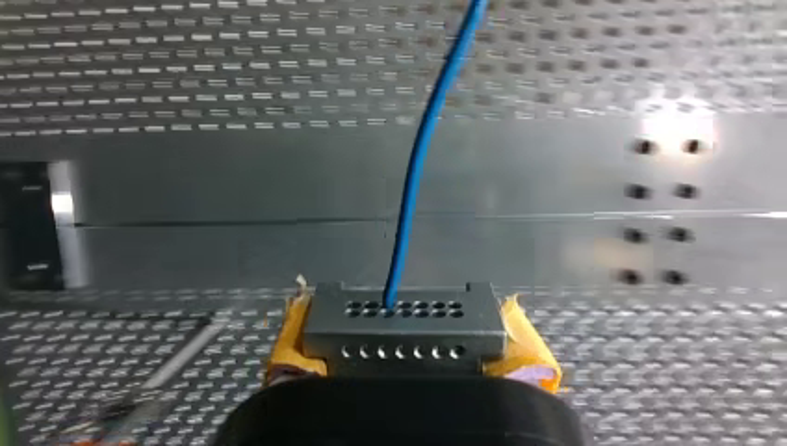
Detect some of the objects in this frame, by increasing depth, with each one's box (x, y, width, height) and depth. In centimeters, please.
- gray metal tool: [58, 321, 168, 123]; 30.4 cm
- black plastic part: [0, 162, 63, 128]; 42.8 cm

